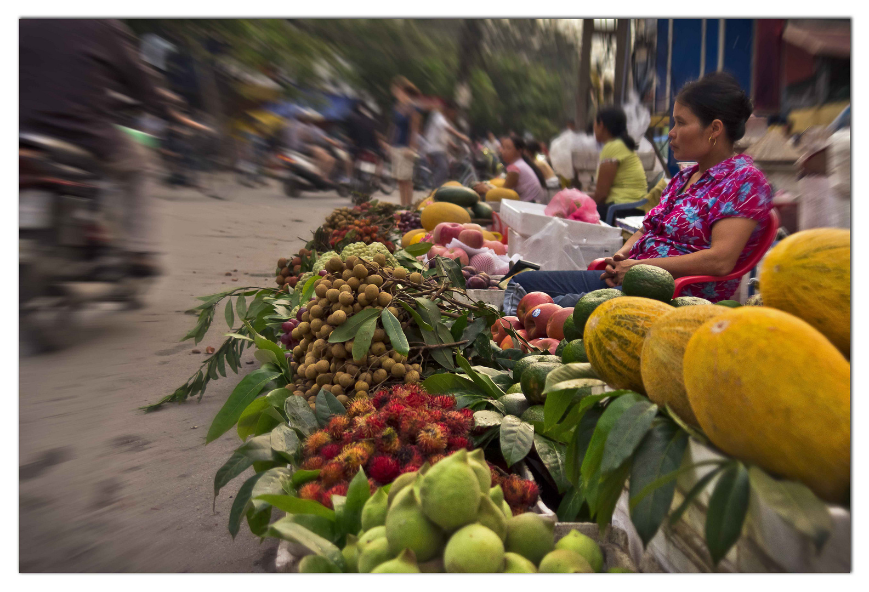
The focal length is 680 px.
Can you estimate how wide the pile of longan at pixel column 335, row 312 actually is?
roughly 1.1 feet

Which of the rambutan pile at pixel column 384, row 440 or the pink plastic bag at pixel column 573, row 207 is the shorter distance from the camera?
the rambutan pile

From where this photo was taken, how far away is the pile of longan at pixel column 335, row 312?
roughly 4.3 feet

